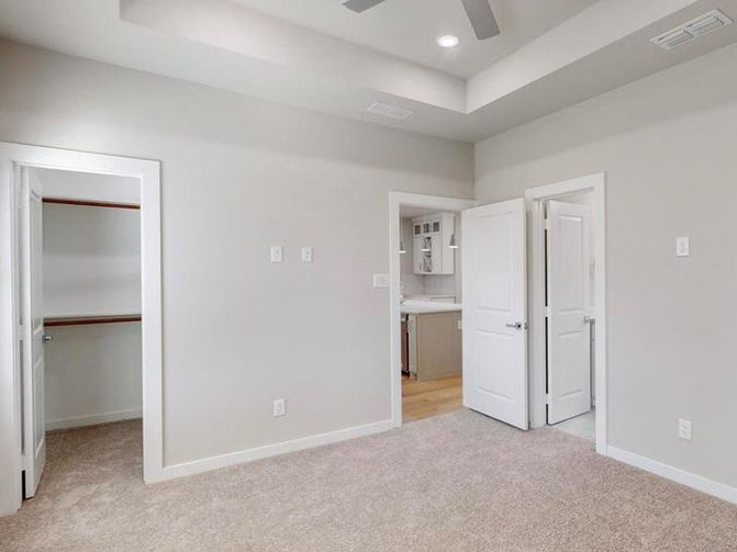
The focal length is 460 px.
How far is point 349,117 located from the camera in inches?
148

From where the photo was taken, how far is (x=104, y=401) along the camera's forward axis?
4379 mm

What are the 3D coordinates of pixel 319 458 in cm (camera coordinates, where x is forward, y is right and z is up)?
(339, -35, -134)

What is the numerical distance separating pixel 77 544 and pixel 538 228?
3711mm

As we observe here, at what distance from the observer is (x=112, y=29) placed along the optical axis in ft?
8.47

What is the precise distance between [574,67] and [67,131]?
316cm

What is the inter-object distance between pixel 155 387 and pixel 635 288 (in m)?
3.31

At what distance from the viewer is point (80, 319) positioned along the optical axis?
4142mm

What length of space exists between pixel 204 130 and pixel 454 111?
187cm

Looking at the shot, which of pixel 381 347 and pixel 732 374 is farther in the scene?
pixel 381 347

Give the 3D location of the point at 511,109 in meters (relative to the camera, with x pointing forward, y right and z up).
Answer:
(3.54, 1.15, 1.33)

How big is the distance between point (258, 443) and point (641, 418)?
2745 mm

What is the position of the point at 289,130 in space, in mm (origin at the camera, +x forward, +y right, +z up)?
(3553, -591, 1120)

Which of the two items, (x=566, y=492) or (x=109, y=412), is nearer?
(x=566, y=492)

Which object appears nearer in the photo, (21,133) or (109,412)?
(21,133)

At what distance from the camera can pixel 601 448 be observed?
10.7ft

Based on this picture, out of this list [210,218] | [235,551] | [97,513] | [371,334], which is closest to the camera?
[235,551]

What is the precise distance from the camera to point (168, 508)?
2741 mm

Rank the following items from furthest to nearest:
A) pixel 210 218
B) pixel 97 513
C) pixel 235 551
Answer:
pixel 210 218 → pixel 97 513 → pixel 235 551

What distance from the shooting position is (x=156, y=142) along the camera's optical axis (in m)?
3.12

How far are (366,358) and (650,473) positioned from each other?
2227 mm

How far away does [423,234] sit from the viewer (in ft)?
25.1

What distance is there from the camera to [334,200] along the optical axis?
12.2 ft
